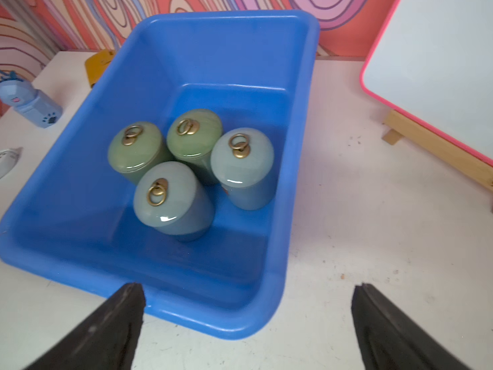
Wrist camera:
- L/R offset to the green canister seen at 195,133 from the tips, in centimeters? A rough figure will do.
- Left: 8 cm
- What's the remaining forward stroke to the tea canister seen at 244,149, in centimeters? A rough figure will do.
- 19 cm
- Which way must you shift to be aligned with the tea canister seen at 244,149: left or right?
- Left
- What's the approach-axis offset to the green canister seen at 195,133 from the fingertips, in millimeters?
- 224 mm
